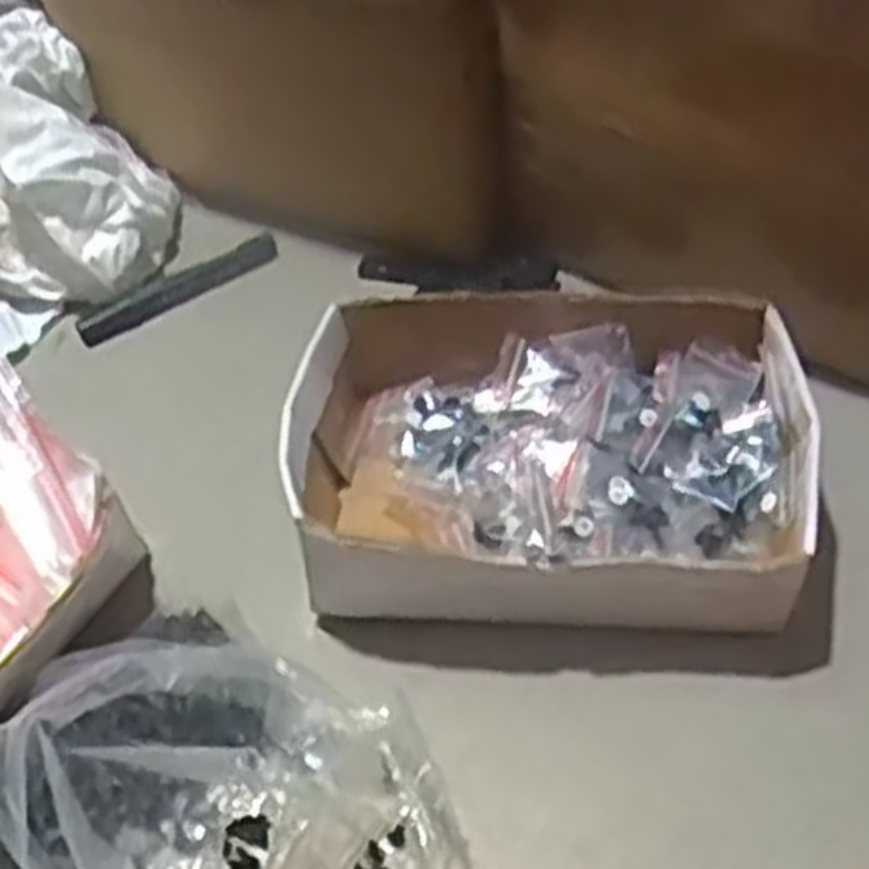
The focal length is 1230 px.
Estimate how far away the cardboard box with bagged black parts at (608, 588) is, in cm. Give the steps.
Edge pixels: (279, 450), (818, 470)
Actual size ~ 27.8 cm
Size in the image = sqrt((818 - 279)**2 + (470 - 450)**2) = 539 px
Distance from the camera = focal length * actual size / size in the image = 1230 * 27.8 / 539 = 63.4 cm
